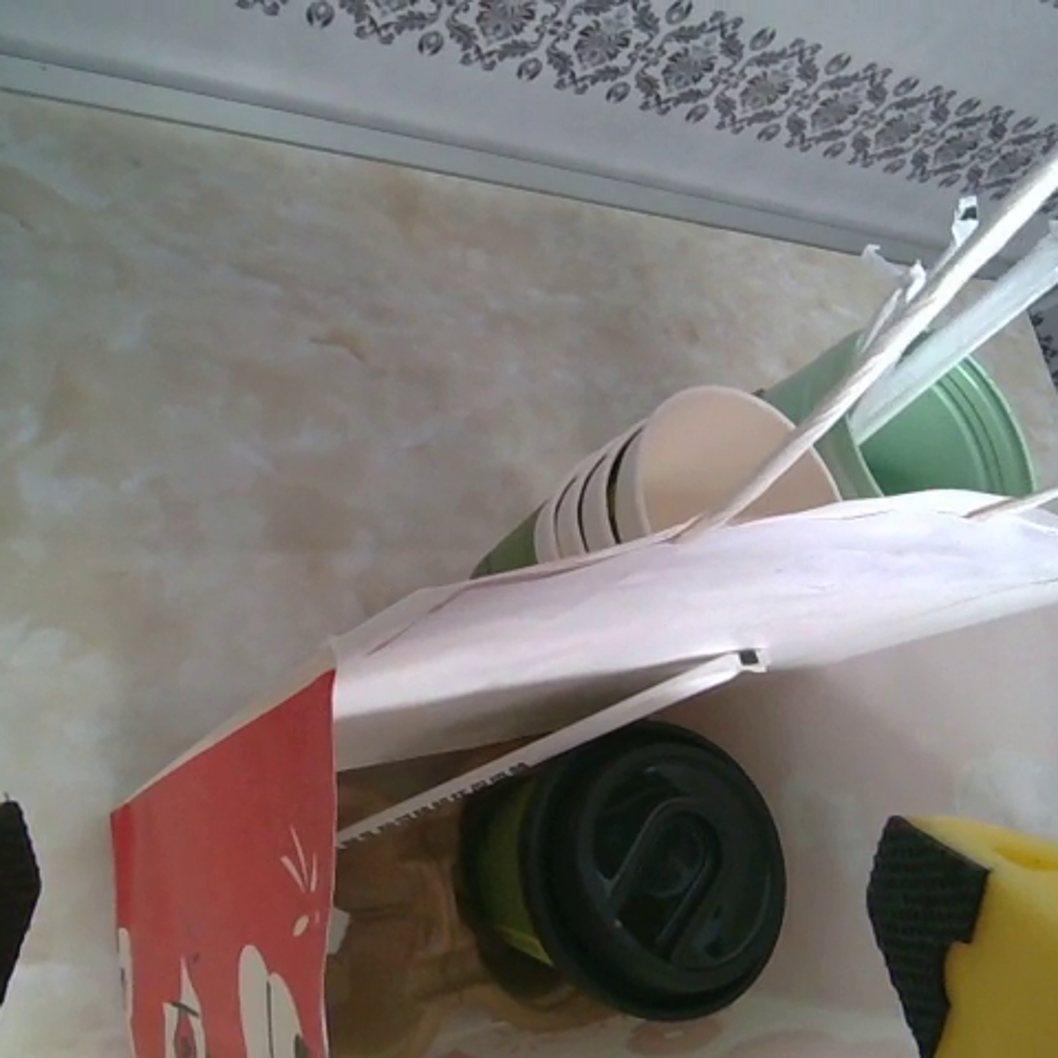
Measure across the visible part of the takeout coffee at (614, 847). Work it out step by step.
Real size ≈ 8.1 cm
Opposite edges: (573, 752), (689, 1016)
Size in the image = sqrt((689 - 573)^2 + (1016 - 752)^2) = 288 px
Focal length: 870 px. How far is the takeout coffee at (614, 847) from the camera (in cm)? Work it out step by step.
Distance = focal length * real size / size in the image = 870 * 8.1 / 288 = 24.5 cm
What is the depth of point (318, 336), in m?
0.41
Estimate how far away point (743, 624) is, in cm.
22.2
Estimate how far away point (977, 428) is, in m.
0.37
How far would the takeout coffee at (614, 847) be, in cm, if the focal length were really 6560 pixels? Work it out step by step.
Distance = focal length * real size / size in the image = 6560 * 8.1 / 288 = 184.5 cm
